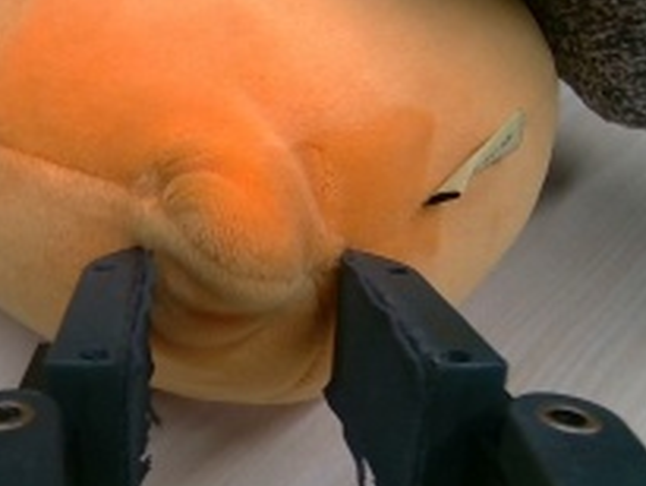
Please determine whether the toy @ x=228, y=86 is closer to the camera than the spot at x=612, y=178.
yep
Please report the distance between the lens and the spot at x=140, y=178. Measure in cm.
9.6
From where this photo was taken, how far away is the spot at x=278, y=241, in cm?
9.3
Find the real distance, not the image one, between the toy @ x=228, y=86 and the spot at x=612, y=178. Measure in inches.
6.8
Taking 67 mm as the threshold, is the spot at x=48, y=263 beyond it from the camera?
yep
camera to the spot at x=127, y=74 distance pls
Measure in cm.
10.0
